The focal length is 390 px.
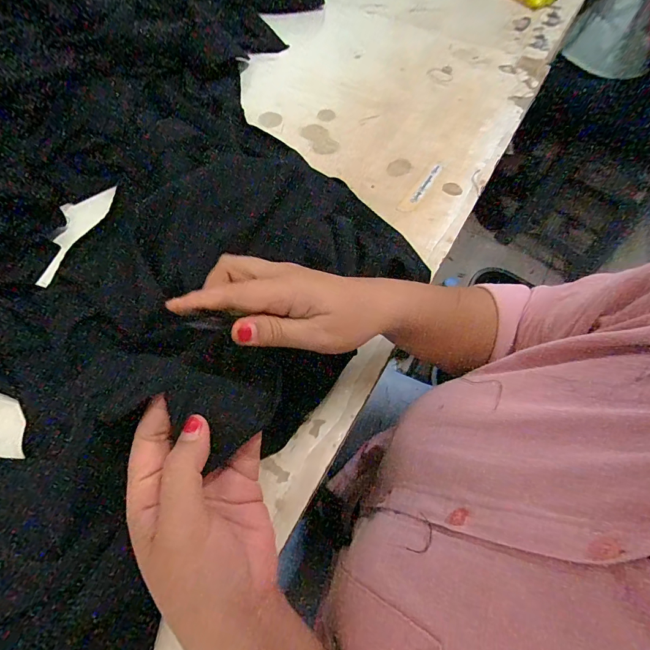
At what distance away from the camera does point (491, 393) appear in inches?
10.24

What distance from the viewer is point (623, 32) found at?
874 millimetres

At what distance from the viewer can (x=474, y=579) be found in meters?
0.20

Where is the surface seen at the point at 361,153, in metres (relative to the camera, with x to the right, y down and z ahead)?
(0.053, -0.247, 0.559)

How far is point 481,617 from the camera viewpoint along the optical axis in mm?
182

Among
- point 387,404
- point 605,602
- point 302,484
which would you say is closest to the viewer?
point 605,602

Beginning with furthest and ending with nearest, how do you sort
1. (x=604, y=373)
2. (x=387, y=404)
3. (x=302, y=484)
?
(x=387, y=404) > (x=302, y=484) > (x=604, y=373)

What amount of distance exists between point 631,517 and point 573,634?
52mm

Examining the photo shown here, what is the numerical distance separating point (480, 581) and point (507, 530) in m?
0.03

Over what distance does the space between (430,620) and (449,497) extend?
67mm

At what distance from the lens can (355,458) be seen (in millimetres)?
515

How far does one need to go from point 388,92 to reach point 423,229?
0.31 metres

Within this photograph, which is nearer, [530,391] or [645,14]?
[530,391]

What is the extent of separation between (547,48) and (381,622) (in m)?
0.91

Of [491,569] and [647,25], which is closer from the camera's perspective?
[491,569]

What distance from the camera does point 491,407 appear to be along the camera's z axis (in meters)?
0.25

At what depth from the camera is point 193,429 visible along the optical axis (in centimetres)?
20.2

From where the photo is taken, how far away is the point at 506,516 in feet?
0.67

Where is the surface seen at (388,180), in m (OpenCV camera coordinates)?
(0.089, -0.204, 0.546)

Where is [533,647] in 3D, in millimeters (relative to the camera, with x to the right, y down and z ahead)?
(86, 133, 161)

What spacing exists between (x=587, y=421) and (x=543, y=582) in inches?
3.20

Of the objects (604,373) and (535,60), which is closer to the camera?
(604,373)

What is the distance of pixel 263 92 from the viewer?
67.5 centimetres
